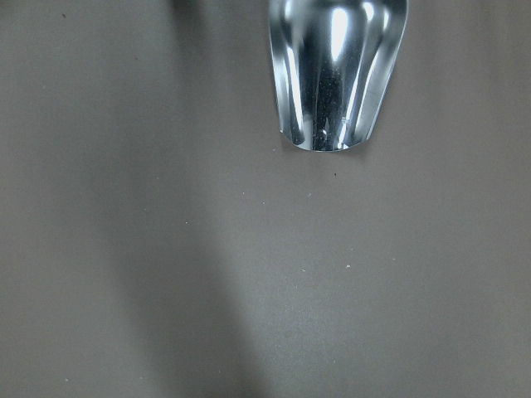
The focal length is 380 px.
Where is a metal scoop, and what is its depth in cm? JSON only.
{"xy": [334, 47], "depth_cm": 28.4}
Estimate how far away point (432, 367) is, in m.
0.34
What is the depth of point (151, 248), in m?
0.33
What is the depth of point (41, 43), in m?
0.30
